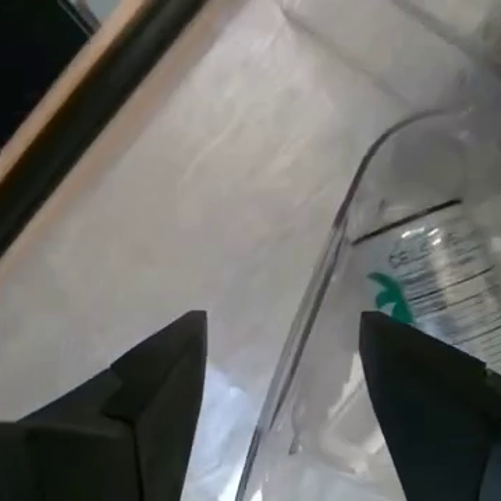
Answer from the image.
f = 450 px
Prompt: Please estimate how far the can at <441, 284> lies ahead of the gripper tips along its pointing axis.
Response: Around 8 cm

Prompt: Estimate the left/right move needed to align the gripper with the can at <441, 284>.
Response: Right 7 cm

